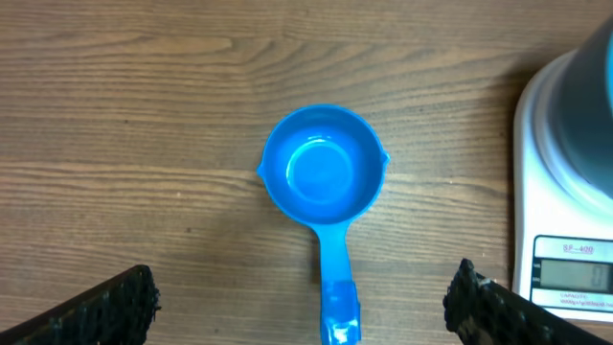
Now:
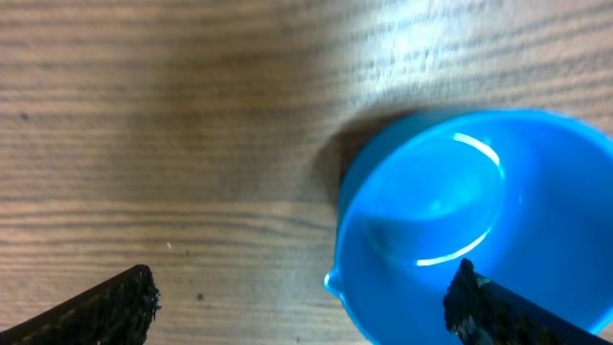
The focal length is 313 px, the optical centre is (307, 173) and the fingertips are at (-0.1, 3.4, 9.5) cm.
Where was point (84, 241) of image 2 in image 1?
[130, 190]
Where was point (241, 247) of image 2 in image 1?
[219, 197]
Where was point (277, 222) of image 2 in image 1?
[241, 182]
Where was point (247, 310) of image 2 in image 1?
[215, 241]
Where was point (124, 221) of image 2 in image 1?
[158, 178]
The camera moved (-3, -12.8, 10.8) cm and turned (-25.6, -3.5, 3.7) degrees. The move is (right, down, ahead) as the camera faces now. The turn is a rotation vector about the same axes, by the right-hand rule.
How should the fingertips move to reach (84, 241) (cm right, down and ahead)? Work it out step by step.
Same point in image 1: (130, 190)
Lens distortion: small
With the camera's turn undone = (130, 190) rotated by (25.6, 3.5, -3.7) degrees = (140, 57)
Disparity in y = 57 - 241 = -184 px
Pixels from centre = 57 - 173 = -116 px
Depth = (focal length * move down - pixels from centre * move ahead) / disparity = (313 * (-12.8) - (-116) * 10.8) / (-184) = (-4006.4 - (-1252.8)) / (-184) = -2753.6 / (-184) = 15.0 cm
Right of the camera = (x - centre x) * depth / focal length = (84 - 307) * 15.0 / 313 = -10.7 cm
Down from the camera = (y - centre y) * depth / focal length = (241 - 173) * 15.0 / 313 = 3.3 cm
From the fingertips = (right, down, depth) - fingertips = (-10.7, 3.3, 15.0) - (-0.1, 3.4, 9.5) = (-10.6, -0.1, 5.5) cm
Between the fingers? no
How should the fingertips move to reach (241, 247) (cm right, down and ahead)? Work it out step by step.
Same point in image 1: (219, 197)
Lens distortion: small
With the camera's turn undone = (219, 197) rotated by (25.6, 3.5, -3.7) degrees = (232, 58)
Disparity in y = 58 - 247 = -189 px
Pixels from centre = 58 - 173 = -115 px
Depth = (focal length * move down - pixels from centre * move ahead) / disparity = (313 * (-12.8) - (-115) * 10.8) / (-189) = (-4006.4 - (-1242)) / (-189) = -2764.4 / (-189) = 14.6 cm
Right of the camera = (x - centre x) * depth / focal length = (241 - 307) * 14.6 / 313 = -3.1 cm
Down from the camera = (y - centre y) * depth / focal length = (247 - 173) * 14.6 / 313 = 3.5 cm
From the fingertips = (right, down, depth) - fingertips = (-3.1, 3.5, 14.6) - (-0.1, 3.4, 9.5) = (-3.0, 0.1, 5.1) cm
Between the fingers? no
